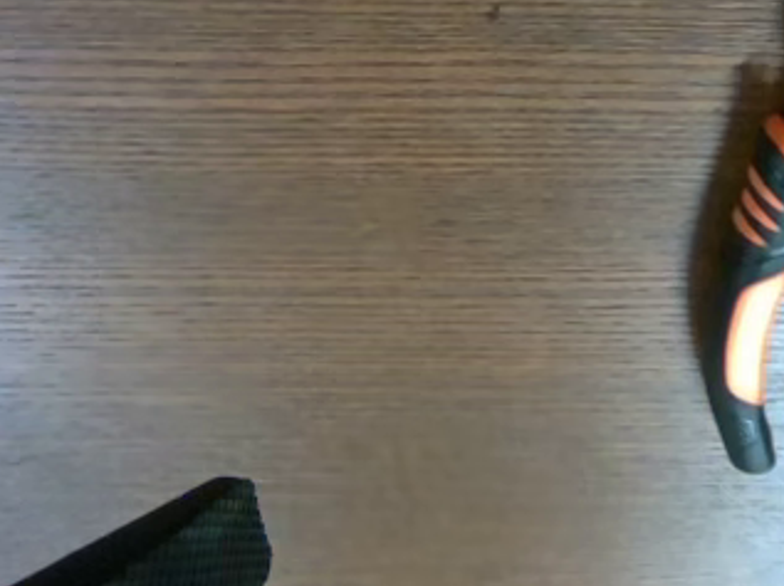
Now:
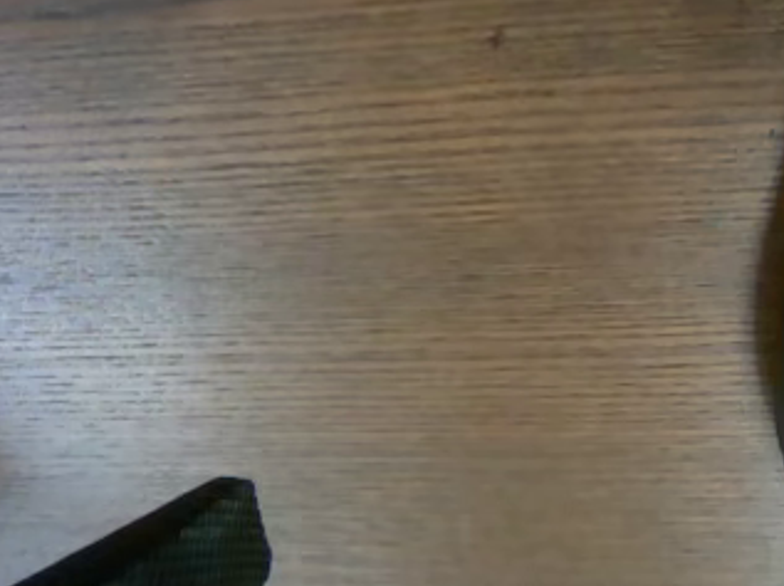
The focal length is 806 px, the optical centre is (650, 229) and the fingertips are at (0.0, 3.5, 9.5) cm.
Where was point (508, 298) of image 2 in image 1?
[477, 242]
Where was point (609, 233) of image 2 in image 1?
[571, 188]
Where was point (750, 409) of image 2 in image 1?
[678, 346]
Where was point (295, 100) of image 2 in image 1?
[299, 53]
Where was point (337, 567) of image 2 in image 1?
[284, 494]
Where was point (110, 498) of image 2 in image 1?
[54, 429]
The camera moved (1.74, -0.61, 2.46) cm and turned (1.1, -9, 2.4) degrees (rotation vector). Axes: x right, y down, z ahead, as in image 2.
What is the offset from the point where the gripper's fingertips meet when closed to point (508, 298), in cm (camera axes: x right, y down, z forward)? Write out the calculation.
Match in image 1: (477, 242)
Lens distortion: small
With the camera's turn undone = (477, 242) rotated by (-1.1, 9, -2.4) degrees = (607, 262)
Disparity in x = 607 - 508 = 99 px
Pixels from centre = 607 - 650 = -43 px
Depth = (focal length × move right - pixels from centre × move ahead) / disparity = (806 × 1.74 - (-43) × 2.46) / 99 = (1402.44 - (-105.78)) / 99 = 1508.22 / 99 = 15.2 cm
Right of the camera = (x - centre x) × depth / focal length = (508 - 650) × 15.2 / 806 = -2.7 cm
Down from the camera = (y - centre y) × depth / focal length = (298 - 229) × 15.2 / 806 = 1.3 cm
From the fingertips = (right, down, depth) - fingertips = (-2.7, 1.3, 15.2) - (0.0, 3.5, 9.5) = (-2.7, -2.2, 5.7) cm
Would closing now pinch that exact spot? no
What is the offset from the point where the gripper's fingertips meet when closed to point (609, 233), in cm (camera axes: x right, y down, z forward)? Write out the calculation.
Match in image 1: (571, 188)
Lens distortion: small
With the camera's turn undone = (571, 188) rotated by (-1.1, 9, -2.4) degrees = (697, 204)
Disparity in x = 697 - 609 = 88 px
Pixels from centre = 697 - 650 = 47 px
Depth = (focal length × move right - pixels from centre × move ahead) / disparity = (806 × 1.74 - 47 × 2.46) / 88 = (1402.44 - 115.62) / 88 = 1286.82 / 88 = 14.6 cm
Right of the camera = (x - centre x) × depth / focal length = (609 - 650) × 14.6 / 806 = -0.7 cm
Down from the camera = (y - centre y) × depth / focal length = (233 - 229) × 14.6 / 806 = 0.1 cm
From the fingertips = (right, down, depth) - fingertips = (-0.7, 0.1, 14.6) - (0.0, 3.5, 9.5) = (-0.7, -3.4, 5.1) cm
Would closing now pinch that exact spot? no
